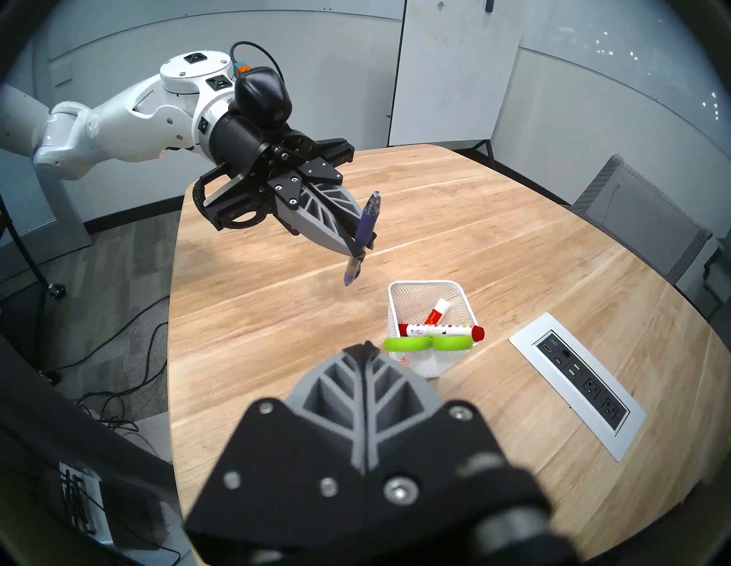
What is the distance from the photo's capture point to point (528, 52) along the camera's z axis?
1985 mm

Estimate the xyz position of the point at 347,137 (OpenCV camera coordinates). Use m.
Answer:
(-0.112, -1.101, 2.160)

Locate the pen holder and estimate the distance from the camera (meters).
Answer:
(428, 365), 0.334 meters

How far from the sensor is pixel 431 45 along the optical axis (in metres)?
1.705

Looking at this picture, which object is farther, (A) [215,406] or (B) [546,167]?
(B) [546,167]

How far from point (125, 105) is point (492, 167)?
3071 mm

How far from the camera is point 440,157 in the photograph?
0.983 meters

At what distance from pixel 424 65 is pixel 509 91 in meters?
1.057

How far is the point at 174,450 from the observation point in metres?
0.277

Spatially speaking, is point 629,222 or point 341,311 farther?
point 629,222

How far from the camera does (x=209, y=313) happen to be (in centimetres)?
42.1

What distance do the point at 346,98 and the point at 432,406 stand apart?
7.553 feet

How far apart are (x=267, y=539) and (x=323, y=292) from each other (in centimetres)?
43.6

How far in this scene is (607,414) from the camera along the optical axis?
0.341m

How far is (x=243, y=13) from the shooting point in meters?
1.293

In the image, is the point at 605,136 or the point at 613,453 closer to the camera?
the point at 613,453

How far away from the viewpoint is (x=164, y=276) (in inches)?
56.42

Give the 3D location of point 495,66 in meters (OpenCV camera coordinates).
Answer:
(1.119, -1.749, 2.035)
